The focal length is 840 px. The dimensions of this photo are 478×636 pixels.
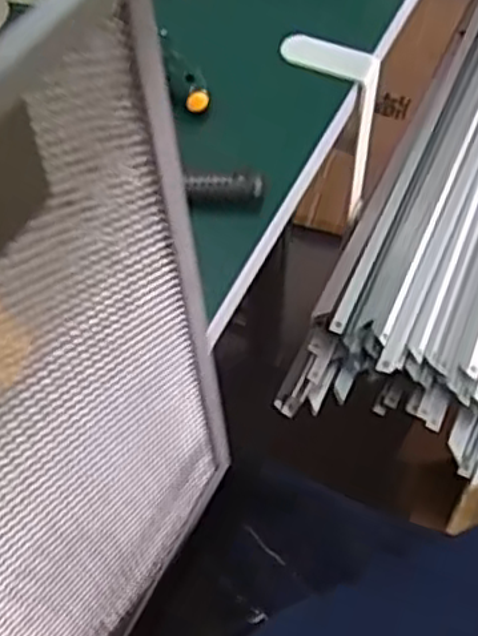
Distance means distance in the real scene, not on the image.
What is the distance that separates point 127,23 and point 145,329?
5.61 inches

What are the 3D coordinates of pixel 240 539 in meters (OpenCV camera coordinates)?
(0.001, 0.128, 0.477)

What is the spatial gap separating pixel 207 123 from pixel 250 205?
0.078 metres

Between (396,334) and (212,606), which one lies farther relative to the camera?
(396,334)

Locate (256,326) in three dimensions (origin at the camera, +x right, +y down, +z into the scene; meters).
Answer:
(0.024, 0.013, 1.172)

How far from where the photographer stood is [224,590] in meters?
0.432

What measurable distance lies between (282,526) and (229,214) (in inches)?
6.97

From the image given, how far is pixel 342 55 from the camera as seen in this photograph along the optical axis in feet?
1.744

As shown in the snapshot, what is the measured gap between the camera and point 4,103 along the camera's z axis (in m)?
0.226

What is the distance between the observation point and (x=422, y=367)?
22.74 inches

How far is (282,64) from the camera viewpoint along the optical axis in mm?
544

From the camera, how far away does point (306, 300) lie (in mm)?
1190

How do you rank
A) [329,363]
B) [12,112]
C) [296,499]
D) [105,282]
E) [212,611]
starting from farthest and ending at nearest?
1. [329,363]
2. [296,499]
3. [212,611]
4. [105,282]
5. [12,112]

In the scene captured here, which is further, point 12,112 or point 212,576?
point 212,576

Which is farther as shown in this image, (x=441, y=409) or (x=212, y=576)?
(x=441, y=409)

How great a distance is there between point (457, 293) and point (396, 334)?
4.8 cm

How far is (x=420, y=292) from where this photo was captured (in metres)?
0.554

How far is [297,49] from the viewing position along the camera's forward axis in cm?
53.7

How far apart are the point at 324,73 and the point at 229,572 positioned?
1.021 ft

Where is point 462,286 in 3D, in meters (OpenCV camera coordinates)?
(0.147, -0.020, 0.550)

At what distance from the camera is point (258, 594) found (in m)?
0.416

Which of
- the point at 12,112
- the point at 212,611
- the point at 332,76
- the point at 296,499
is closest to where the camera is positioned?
the point at 12,112

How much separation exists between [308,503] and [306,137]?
0.803 ft
